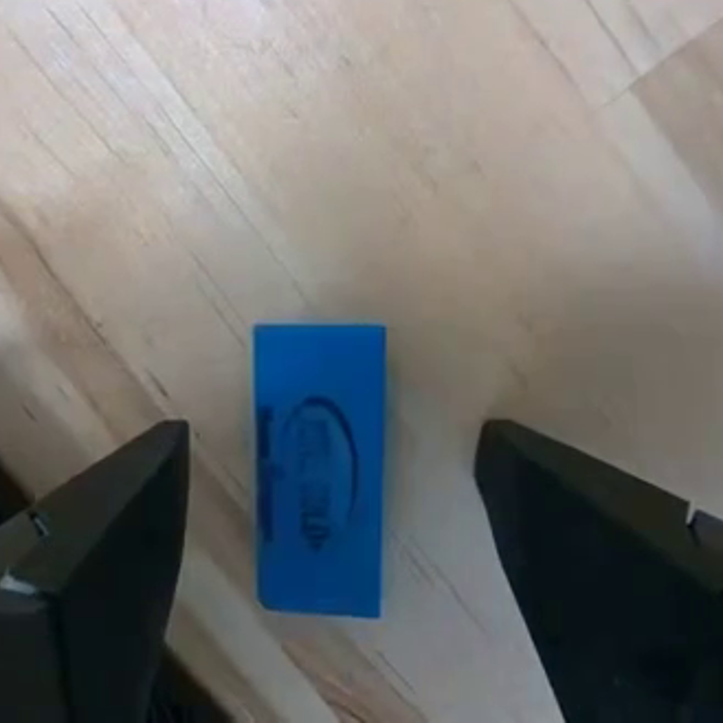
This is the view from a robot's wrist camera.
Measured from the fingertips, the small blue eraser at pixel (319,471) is 0.007 m away.
